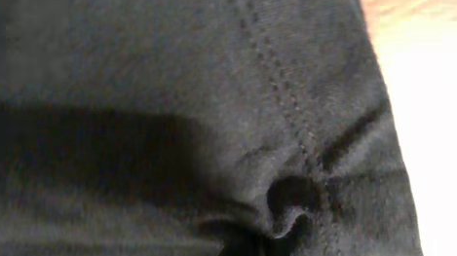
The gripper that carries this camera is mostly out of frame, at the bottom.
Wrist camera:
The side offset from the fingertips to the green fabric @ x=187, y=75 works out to 0.017 meters to the left.
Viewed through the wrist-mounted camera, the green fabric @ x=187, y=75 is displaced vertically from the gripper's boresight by 0.050 meters up.
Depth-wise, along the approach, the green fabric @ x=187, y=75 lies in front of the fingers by 0.012 meters.
